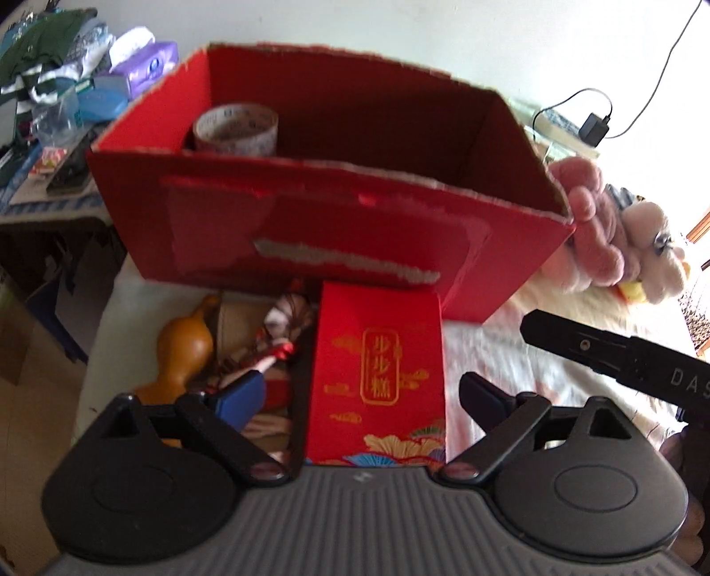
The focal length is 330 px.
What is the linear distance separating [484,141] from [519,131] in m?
0.07

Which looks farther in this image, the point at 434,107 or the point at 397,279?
the point at 434,107

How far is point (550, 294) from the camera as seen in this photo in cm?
30.8

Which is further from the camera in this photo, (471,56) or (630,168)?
(630,168)

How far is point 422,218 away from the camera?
16.7 centimetres

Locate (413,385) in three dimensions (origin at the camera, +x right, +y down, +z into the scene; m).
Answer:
(0.028, 0.053, 0.185)

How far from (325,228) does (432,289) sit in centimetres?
8.9

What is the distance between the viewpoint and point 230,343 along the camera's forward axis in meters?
0.19

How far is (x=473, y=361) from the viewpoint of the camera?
250mm

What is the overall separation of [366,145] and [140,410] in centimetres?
32.8

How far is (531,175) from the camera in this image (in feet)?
0.69

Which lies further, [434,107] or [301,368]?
[434,107]

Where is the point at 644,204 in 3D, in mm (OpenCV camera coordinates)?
(325, -106, 273)

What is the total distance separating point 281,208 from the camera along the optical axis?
164 millimetres

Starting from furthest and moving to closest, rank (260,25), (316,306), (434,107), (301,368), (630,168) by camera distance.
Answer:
(630,168), (260,25), (434,107), (316,306), (301,368)

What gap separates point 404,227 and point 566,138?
23.69 inches

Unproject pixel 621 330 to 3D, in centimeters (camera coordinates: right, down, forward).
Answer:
(30.7, 4.4, 30.8)

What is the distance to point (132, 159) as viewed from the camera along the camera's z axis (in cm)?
13.1

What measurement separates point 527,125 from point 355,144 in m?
0.45

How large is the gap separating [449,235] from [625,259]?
0.25 m

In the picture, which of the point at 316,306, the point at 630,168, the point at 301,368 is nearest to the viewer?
the point at 301,368

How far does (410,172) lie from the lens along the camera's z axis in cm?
35.8

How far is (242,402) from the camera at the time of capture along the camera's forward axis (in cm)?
11.2
